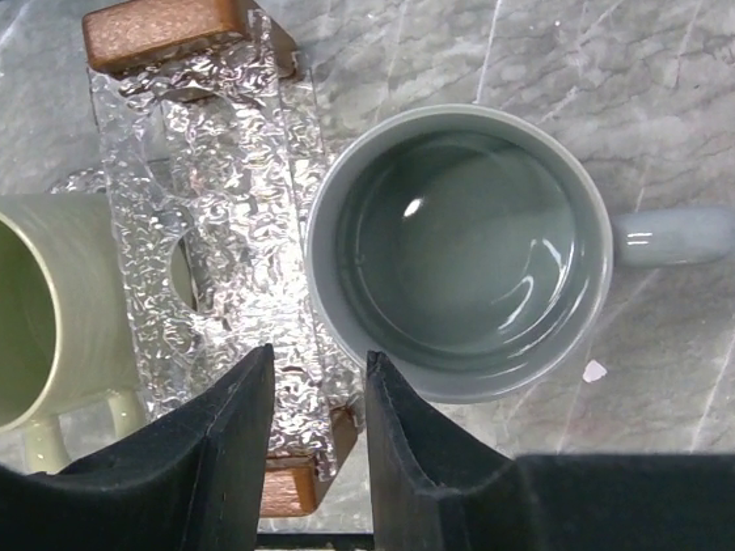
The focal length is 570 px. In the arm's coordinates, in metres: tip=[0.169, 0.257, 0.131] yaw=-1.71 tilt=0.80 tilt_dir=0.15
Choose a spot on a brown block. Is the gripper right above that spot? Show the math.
Brown block: at (188, 18)
Where the gripper would land: (354, 336)
Error right in the picture ~ -0.059 m
Error up in the picture ~ 0.105 m
Picture right, in the arm's axes = (cos(yaw), sin(yaw)) = (cos(-1.71), sin(-1.71)) = (-0.139, -0.990)
Picture up, in the arm's axes = (-sin(yaw), cos(yaw)) = (0.990, -0.139)
Move = error right * picture right + error up * picture up = -0.059 * (-0.139, -0.990) + 0.105 * (0.990, -0.139) = (0.112, 0.044) m
Target = tip + move = (0.169, 0.257) + (0.112, 0.044) = (0.281, 0.301) m
Length of the move = sqrt(0.112**2 + 0.044**2) = 0.120 m
Lined up (within 0.02 m)? 0.120 >= 0.02, so no
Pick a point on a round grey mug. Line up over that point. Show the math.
Round grey mug: at (465, 241)
Where the gripper would land: (354, 336)
Error right in the picture ~ 0.027 m
Error up in the picture ~ 0.028 m
Picture right, in the arm's axes = (cos(yaw), sin(yaw)) = (cos(-1.71), sin(-1.71)) = (-0.139, -0.990)
Picture up, in the arm's axes = (-sin(yaw), cos(yaw)) = (0.990, -0.139)
Move = error right * picture right + error up * picture up = 0.027 * (-0.139, -0.990) + 0.028 * (0.990, -0.139) = (0.024, -0.031) m
Target = tip + move = (0.169, 0.257) + (0.024, -0.031) = (0.193, 0.226) m
Length of the move = sqrt(0.024**2 + (-0.031)**2) = 0.039 m
Lined up already (within 0.02 m)? 0.039 >= 0.02, so no
